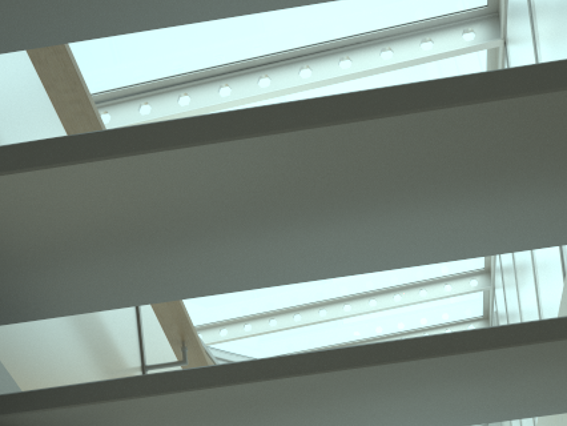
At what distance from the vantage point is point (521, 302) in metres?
9.76

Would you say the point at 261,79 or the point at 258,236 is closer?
the point at 258,236

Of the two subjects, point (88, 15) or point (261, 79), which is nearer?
point (88, 15)

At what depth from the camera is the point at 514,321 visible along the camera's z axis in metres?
10.8

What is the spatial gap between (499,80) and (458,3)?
24.7 feet

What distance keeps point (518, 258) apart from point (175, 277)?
7954 millimetres

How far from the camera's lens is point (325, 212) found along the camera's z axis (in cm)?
178

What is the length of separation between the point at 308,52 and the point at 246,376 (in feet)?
24.0

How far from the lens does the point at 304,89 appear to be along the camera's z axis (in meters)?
9.14

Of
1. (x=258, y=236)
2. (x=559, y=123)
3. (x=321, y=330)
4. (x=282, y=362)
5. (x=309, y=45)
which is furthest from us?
(x=321, y=330)

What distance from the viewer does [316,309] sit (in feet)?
45.6

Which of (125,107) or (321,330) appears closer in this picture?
(125,107)

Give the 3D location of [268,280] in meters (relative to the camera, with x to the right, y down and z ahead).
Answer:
(-0.03, 0.11, 1.99)

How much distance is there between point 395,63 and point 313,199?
24.3 feet

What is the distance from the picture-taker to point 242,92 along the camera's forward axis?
30.1 ft

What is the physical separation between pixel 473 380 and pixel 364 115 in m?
0.67

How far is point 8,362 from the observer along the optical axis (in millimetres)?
2295

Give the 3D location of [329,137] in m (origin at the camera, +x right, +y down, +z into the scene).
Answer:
(0.06, -0.09, 1.59)

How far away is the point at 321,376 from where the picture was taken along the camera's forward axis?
1959 millimetres

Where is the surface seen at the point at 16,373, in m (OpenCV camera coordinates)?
(-0.53, 0.30, 2.32)

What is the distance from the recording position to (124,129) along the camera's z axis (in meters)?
1.61

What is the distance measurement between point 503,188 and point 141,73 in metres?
7.49

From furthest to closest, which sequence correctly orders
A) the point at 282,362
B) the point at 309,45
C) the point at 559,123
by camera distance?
the point at 309,45
the point at 282,362
the point at 559,123
